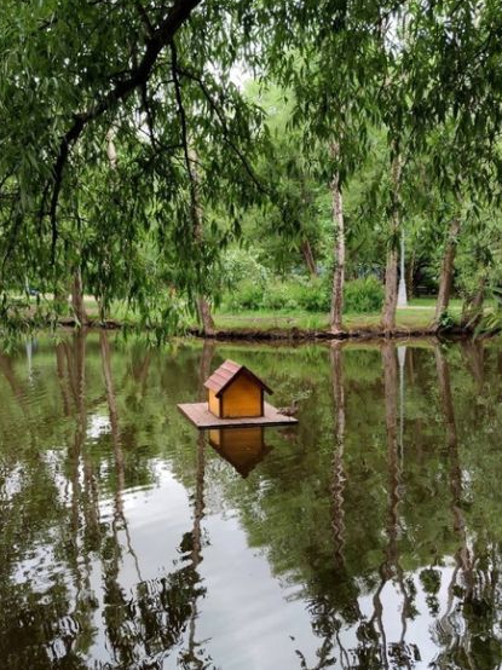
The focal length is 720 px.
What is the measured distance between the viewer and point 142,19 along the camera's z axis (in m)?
4.02

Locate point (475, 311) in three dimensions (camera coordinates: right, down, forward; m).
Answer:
(1.22, -0.13, 3.90)

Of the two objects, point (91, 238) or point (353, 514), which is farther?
point (353, 514)

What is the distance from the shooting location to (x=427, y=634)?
176 inches

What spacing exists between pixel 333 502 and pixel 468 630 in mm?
2720

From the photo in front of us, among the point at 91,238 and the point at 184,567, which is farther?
the point at 184,567

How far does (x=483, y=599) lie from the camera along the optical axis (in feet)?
16.1

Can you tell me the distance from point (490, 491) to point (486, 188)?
341cm

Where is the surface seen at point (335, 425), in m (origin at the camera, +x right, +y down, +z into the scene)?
(1.31, 1.39, 11.08)

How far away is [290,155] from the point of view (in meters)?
5.36

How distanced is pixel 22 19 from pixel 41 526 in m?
4.62

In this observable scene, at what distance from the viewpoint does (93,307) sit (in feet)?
108

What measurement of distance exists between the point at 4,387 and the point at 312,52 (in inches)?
491

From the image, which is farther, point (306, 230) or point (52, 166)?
point (306, 230)

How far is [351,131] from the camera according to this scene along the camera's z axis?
17.6 ft

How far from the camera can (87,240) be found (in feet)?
15.3

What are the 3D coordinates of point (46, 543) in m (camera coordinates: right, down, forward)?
(-1.78, 1.82, 6.22)

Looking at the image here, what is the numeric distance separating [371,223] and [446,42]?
1.37m

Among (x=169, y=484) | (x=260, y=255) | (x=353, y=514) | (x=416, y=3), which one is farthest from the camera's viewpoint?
(x=260, y=255)

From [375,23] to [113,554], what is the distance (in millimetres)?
4594

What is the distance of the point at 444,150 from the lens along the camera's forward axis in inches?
216

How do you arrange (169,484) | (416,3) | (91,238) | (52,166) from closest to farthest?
(52,166)
(91,238)
(416,3)
(169,484)

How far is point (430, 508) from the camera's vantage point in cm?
690
